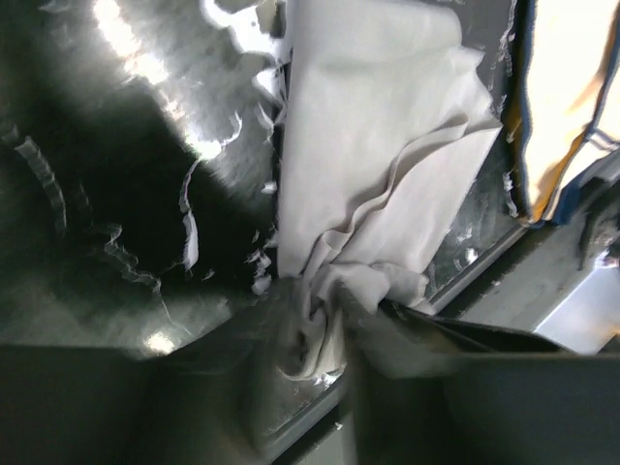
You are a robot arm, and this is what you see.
### When you look at this picture and think about how far things are from the camera, which would you say is nearer, the spot at pixel column 120, row 249 or the spot at pixel column 604, row 191?
For the spot at pixel column 120, row 249 versus the spot at pixel column 604, row 191, closer to the camera is the spot at pixel column 120, row 249.

### Quick one: depth of the spot at pixel column 524, row 328 in centimeters?
The camera sees the spot at pixel column 524, row 328 at a depth of 33.8 centimetres.

### Camera distance of the spot at pixel column 448, row 159 in centimeters?
Seen from the camera, the spot at pixel column 448, row 159 lies at a depth of 16.1 centimetres.

### Estimate depth: the spot at pixel column 463, row 306. In centimeters, please.
Relative to the camera, the spot at pixel column 463, row 306 sits at a depth of 26.1 centimetres.

### Length of the straight line joining the spot at pixel column 448, row 159 and the spot at pixel column 120, row 249 in centimeters?
From the spot at pixel column 448, row 159 to the spot at pixel column 120, row 249 it is 13.1 centimetres.

### How far from the camera would you say the spot at pixel column 256, row 85 is in centimeters?
In this image, the depth of the spot at pixel column 256, row 85 is roughly 11.0 centimetres.

